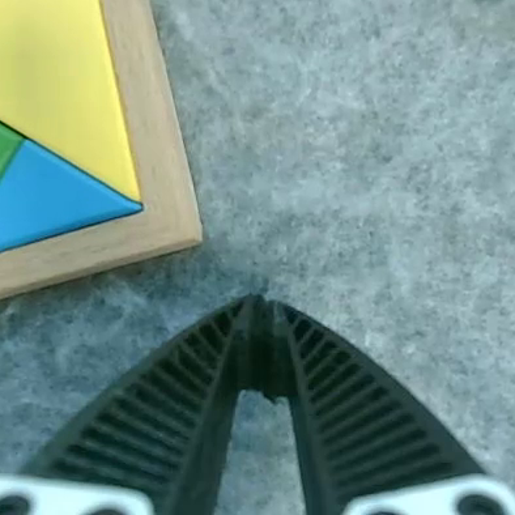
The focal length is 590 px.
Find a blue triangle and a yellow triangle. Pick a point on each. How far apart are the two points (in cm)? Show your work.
Blue triangle: at (42, 200), depth ≈ 13.6 cm
Yellow triangle: at (21, 50), depth ≈ 14.1 cm
Gap across the image ≈ 3.7 cm
Depth gap = 14.1 - 13.6 = 0.5 cm
Distance = √(gap across the image² + depth gap²) = √(3.7² + 0.5²) = 3.7 cm
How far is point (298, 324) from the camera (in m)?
0.12
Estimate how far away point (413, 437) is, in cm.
8.7
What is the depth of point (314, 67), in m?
0.14
